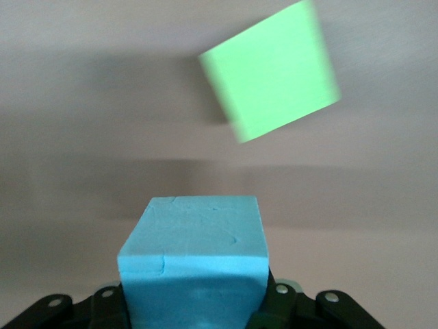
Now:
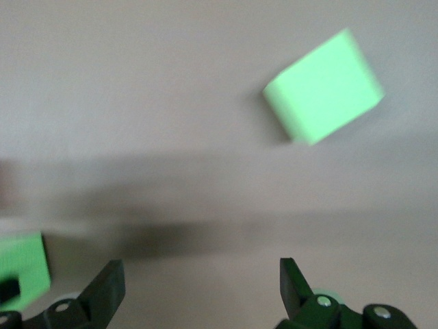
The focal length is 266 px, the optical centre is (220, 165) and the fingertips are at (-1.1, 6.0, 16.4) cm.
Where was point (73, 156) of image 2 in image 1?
out of view
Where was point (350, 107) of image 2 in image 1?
[294, 105]
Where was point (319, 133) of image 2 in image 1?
[255, 132]
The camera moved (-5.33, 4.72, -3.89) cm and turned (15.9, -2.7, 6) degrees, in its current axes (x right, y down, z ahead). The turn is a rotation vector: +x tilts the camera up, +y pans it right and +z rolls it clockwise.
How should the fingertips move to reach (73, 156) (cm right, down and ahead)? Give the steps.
Match in image 1: out of view, so can't triangulate
Depth by eye ≈ 28.5 cm
Right of the camera ≈ -15.9 cm
Down from the camera ≈ -1.0 cm
Offset = (right, down, depth) - fingertips = (-15.9, -1.0, 28.5) - (-1.1, 6.0, 16.4) = (-14.8, -7.0, 12.1) cm
Would the fingertips close on that exact spot? no
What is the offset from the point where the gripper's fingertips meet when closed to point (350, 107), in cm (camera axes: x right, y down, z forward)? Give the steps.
Match in image 1: (294, 105)
Lens distortion: small
Without the rotation = (294, 105) rotated by (-15.9, 2.7, -6) degrees = (303, 171)
Parallax in y = 171 - 107 = 64 px
Pixels from centre = 171 - 165 = 6 px
Depth = (focal length * move down - pixels from centre * move ahead) / parallax = (266 * 4.72 - 6 * (-3.89)) / 64 = (1255.52 - (-23.34)) / 64 = 1278.86 / 64 = 20.0 cm
Right of the camera = (x - centre x) * depth / focal length = (350 - 220) * 20.0 / 266 = 9.8 cm
Down from the camera = (y - centre y) * depth / focal length = (107 - 165) * 20.0 / 266 = -4.4 cm
Offset = (right, down, depth) - fingertips = (9.8, -4.4, 20.0) - (-1.1, 6.0, 16.4) = (10.9, -10.4, 3.6) cm
Would the fingertips close on that exact spot? no
